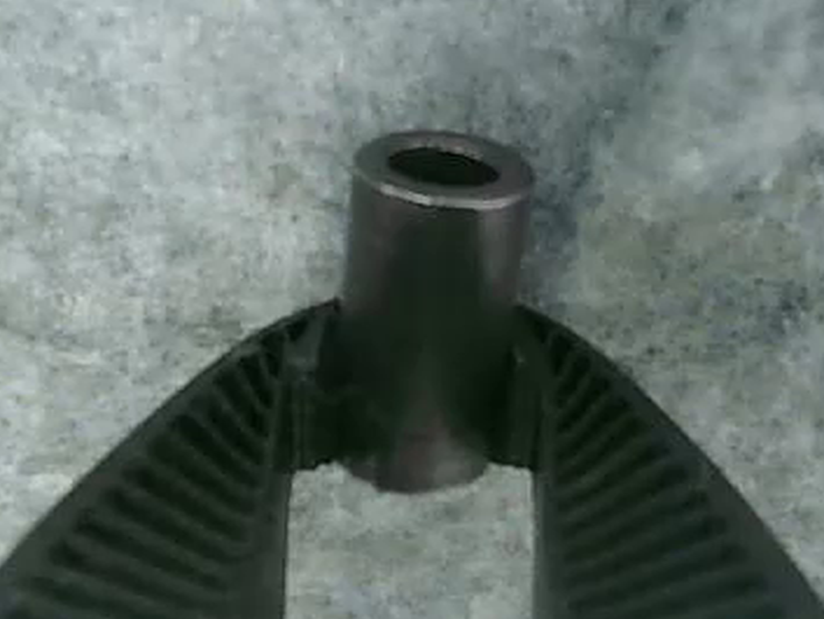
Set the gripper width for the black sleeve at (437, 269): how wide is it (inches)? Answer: About 0.7 inches.
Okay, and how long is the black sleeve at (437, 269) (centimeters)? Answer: About 3.9 centimeters.
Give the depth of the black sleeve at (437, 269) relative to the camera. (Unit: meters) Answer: About 0.100 meters.
